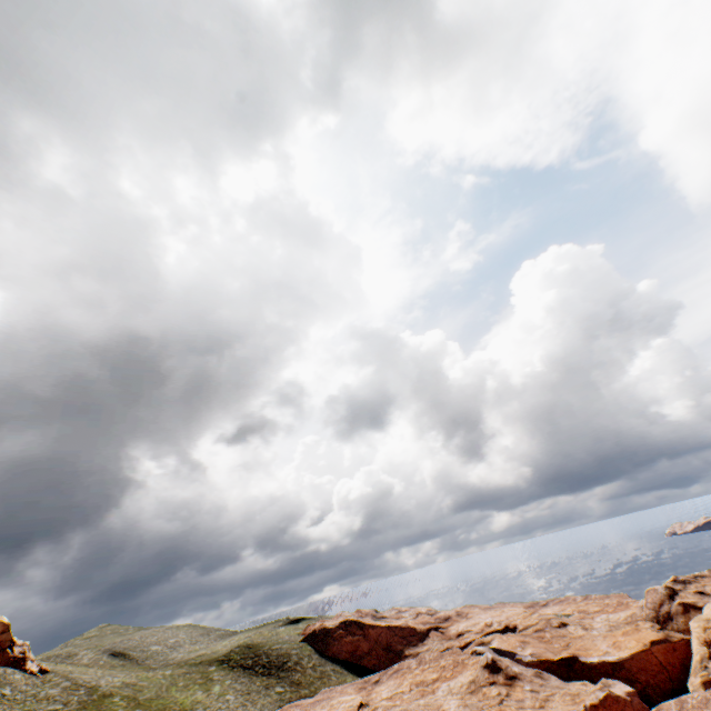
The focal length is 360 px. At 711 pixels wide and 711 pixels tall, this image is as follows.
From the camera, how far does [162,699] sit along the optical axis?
54.2 metres

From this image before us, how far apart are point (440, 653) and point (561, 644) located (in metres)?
19.7

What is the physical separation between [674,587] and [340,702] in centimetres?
6311

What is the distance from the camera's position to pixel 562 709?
3650 cm

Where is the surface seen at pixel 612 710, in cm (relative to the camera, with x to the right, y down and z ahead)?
(2668, 3682, 3688)

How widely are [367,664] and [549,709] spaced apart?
42.4m

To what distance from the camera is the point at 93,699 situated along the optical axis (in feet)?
172

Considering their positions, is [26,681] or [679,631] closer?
[26,681]

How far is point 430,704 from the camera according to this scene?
44062 millimetres

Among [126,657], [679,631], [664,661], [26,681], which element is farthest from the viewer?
[126,657]

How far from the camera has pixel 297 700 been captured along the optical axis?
54469 millimetres

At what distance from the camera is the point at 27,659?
58688mm

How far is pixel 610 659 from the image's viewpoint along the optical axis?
48375mm

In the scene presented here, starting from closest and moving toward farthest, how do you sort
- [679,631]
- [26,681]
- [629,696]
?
[629,696] < [26,681] < [679,631]

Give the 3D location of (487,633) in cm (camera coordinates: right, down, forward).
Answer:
(2474, 5230, 6681)

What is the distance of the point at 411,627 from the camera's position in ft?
244

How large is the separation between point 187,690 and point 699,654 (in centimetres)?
7280

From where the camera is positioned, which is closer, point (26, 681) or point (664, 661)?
point (664, 661)

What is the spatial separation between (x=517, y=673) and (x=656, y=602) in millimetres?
37355

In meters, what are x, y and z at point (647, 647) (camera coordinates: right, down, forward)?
(40.02, 40.02, 48.78)

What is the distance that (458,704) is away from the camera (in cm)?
4112

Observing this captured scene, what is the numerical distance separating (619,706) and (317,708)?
123 feet

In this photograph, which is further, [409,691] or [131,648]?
[131,648]
